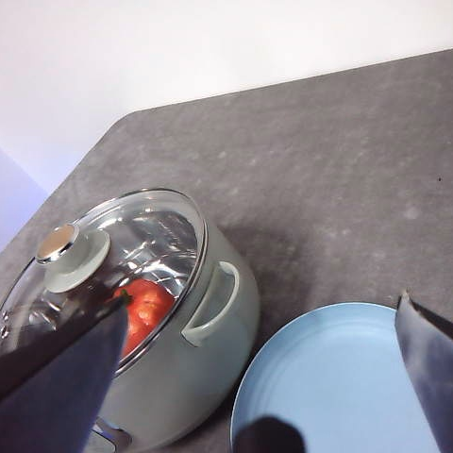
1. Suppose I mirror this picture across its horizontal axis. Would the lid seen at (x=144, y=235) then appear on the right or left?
Left.
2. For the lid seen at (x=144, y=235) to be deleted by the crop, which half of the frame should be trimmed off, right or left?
Left.
